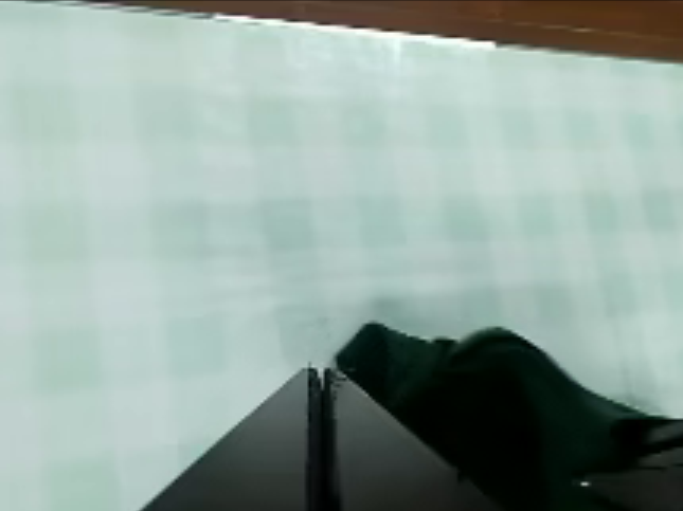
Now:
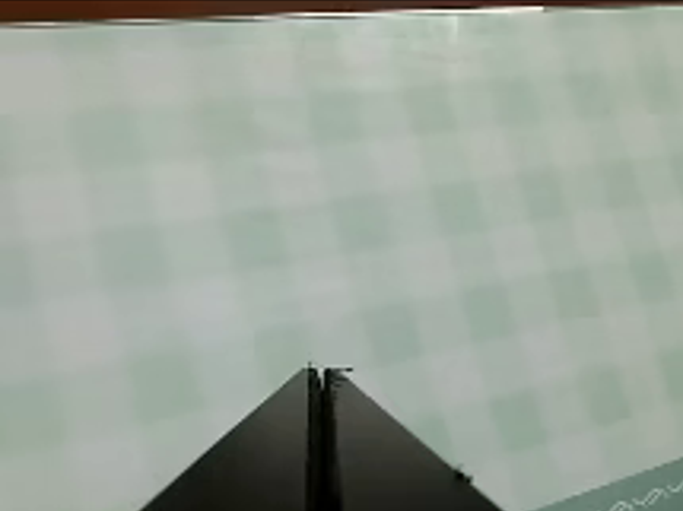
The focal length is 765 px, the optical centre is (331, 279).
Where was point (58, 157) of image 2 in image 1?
out of view
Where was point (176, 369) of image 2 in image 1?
[80, 345]
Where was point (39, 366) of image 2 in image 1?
out of view
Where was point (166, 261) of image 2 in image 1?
[81, 238]
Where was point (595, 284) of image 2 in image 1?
[499, 302]
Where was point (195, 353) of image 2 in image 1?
[101, 331]
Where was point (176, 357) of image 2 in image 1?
[81, 333]
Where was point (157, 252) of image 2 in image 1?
[72, 227]
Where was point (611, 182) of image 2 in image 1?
[524, 207]
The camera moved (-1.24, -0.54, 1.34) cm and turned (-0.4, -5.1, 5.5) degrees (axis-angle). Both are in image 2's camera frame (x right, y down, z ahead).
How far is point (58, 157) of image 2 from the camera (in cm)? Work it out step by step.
Same point in image 1: out of view, so can't triangulate
Depth ~ 45.1 cm
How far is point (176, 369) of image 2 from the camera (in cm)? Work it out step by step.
Same point in image 1: (80, 345)
Lens distortion: small
With the camera's turn undone = (80, 345) rotated by (0.4, 5.1, -5.5) degrees = (160, 358)
Disparity in x = 160 - 176 = -16 px
Pixels from centre = 160 - 331 = -171 px
Depth = (focal length * move right - pixels from centre * move ahead) / disparity = (765 * (-1.24) - (-171) * 1.34) / (-16) = (-948.6 - (-229.14)) / (-16) = -719.46 / (-16) = 45.0 cm
